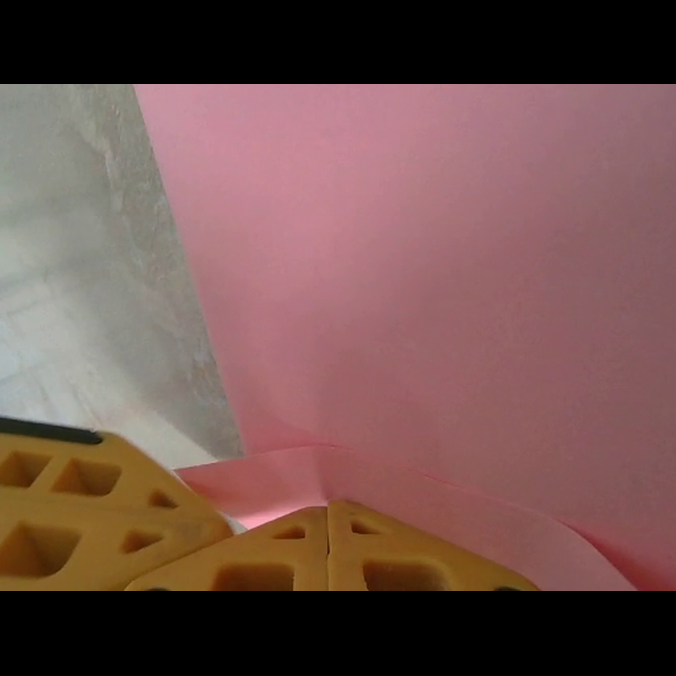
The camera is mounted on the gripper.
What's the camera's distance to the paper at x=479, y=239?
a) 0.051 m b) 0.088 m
a)

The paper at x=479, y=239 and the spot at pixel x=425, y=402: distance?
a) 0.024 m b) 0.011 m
a)

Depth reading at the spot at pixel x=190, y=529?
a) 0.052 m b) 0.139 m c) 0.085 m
c)

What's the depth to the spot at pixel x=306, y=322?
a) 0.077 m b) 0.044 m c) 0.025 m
a)

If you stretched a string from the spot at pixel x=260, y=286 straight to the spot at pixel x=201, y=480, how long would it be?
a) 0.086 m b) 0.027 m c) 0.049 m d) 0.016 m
c)

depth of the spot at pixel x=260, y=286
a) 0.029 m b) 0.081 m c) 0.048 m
b)

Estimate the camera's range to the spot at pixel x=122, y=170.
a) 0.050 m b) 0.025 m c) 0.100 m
c)

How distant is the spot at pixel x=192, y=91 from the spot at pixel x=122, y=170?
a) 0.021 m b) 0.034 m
b)

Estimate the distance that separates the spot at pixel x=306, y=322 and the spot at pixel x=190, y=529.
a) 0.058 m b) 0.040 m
b)

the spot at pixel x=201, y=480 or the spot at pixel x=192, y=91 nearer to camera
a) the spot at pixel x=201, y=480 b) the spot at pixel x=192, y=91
b)

